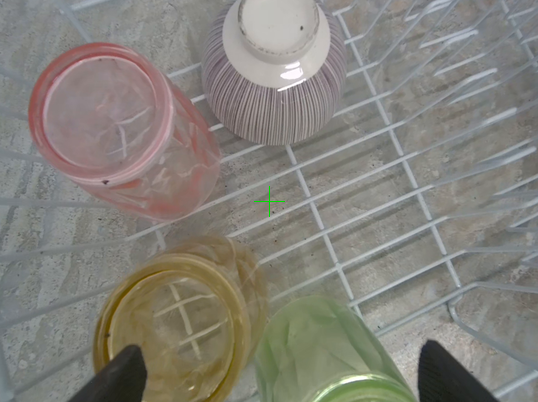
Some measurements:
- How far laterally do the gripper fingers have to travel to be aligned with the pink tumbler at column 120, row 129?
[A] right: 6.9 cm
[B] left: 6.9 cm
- [B]
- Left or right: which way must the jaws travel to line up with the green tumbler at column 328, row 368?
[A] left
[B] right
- [B]
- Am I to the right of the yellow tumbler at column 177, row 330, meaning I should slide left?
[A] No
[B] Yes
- [B]
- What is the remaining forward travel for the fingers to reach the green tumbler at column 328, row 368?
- 2.6 cm.
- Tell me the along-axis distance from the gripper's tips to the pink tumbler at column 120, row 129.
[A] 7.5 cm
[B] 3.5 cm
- [A]
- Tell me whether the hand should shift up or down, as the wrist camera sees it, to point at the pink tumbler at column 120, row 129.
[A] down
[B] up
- [B]
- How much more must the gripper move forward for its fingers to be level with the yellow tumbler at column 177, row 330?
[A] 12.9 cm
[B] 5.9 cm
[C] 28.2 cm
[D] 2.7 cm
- [D]
